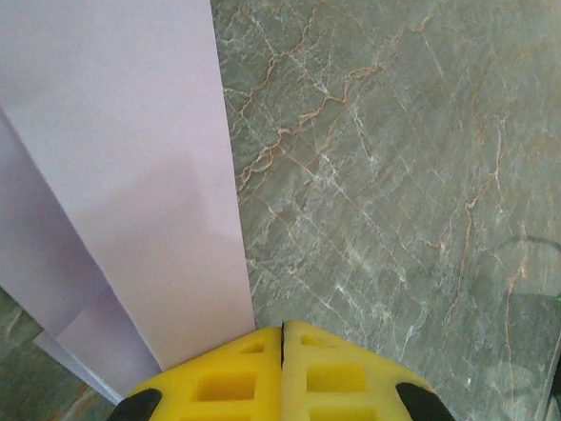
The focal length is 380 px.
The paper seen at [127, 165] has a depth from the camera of 7.2 centimeters.
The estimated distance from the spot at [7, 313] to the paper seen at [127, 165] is 3.2 centimeters.
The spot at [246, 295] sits 9.4 centimeters from the camera.
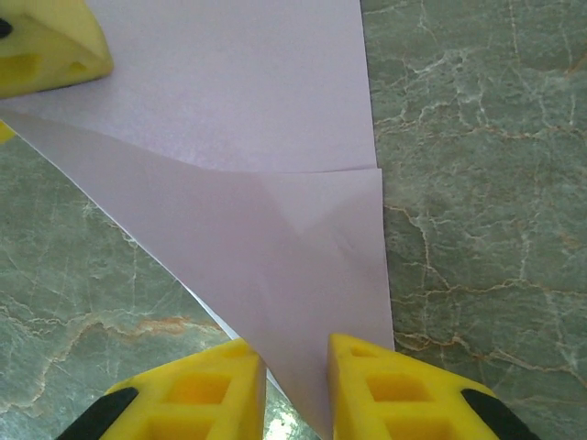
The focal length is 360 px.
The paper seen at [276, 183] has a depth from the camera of 10.9 centimeters.
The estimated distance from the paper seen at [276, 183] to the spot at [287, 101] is 2.6 centimeters.
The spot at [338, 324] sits 10.0 centimeters from the camera.
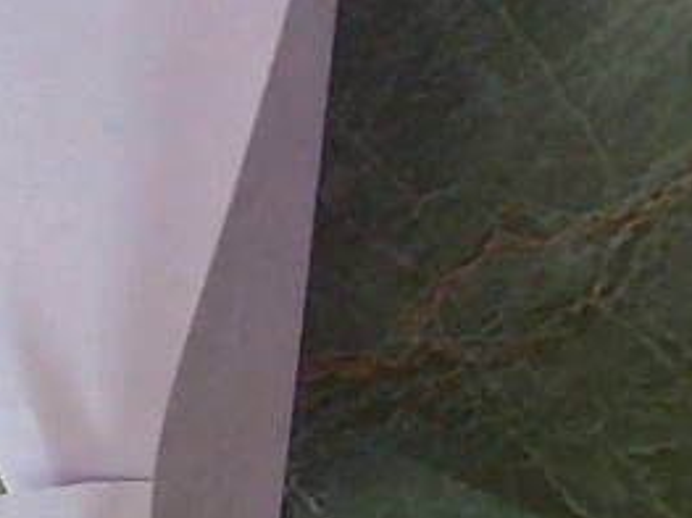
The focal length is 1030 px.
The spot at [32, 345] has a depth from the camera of 12.6 centimeters.
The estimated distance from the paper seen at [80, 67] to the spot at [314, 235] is 2.9 centimeters.
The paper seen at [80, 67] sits 10.0 centimeters from the camera.
